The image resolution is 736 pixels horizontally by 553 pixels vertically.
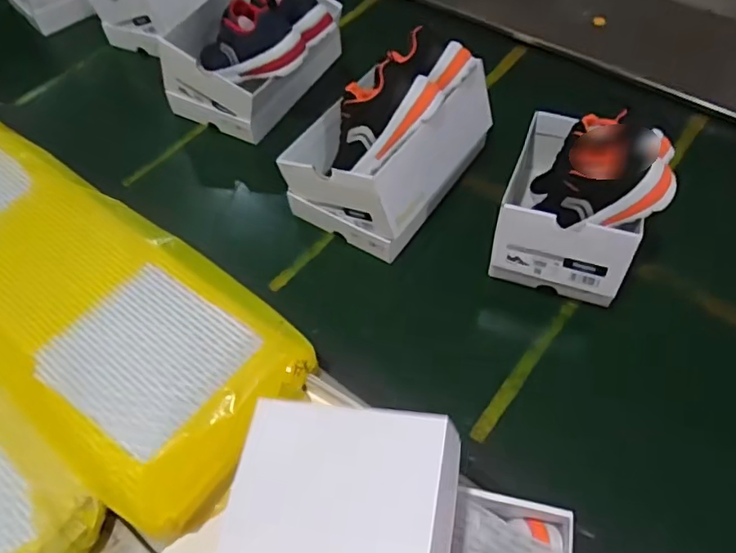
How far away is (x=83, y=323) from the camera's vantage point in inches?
30.51

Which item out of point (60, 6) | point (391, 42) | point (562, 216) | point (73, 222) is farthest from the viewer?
point (60, 6)

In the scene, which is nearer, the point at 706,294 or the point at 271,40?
the point at 706,294

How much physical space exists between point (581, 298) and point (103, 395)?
25.29 inches

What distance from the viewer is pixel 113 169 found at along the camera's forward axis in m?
1.25

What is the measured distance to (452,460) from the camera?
1.500ft

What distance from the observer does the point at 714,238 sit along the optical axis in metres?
1.00

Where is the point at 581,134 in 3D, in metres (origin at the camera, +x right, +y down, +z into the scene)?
(0.292, -0.194, 0.799)

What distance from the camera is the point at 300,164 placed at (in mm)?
855

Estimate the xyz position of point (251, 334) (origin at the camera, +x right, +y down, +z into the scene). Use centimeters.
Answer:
(-14.7, 7.3, 73.8)

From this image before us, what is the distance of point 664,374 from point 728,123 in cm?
51.9

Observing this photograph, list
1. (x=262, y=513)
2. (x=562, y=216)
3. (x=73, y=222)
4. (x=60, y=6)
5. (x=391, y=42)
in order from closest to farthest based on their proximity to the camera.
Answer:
(x=262, y=513)
(x=562, y=216)
(x=73, y=222)
(x=391, y=42)
(x=60, y=6)

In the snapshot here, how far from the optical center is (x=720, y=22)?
1.24 metres

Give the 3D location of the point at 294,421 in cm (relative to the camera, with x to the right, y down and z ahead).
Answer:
(-6.1, 12.1, 48.5)

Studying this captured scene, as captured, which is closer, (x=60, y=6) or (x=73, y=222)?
(x=73, y=222)

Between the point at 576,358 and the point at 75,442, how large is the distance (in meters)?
0.65

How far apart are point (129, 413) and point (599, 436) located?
60.5 cm

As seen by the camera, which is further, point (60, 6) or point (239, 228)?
point (60, 6)

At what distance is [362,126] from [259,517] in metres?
0.56

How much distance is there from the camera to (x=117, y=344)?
29.75 inches

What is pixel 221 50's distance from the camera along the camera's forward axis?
1007mm

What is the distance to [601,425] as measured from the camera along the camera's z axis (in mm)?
790

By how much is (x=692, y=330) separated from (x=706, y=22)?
83.1cm
